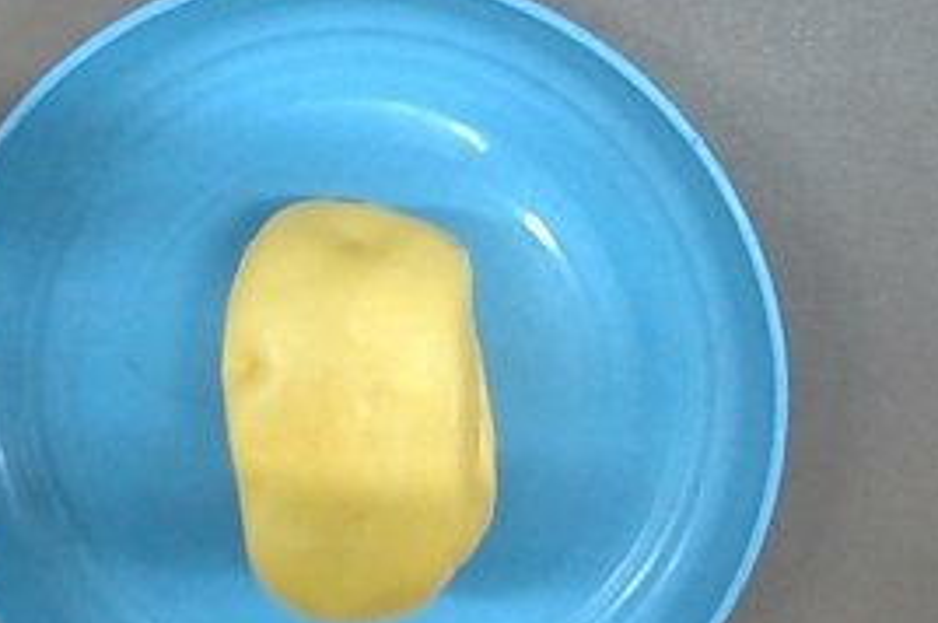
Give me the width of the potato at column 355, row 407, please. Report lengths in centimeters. 5.4 centimeters
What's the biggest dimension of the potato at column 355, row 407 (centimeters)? 8.9 centimeters
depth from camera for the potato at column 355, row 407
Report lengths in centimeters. 27.5 centimeters
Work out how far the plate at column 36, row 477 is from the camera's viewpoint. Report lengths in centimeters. 32.2 centimeters
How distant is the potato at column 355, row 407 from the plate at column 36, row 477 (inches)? 3.7 inches
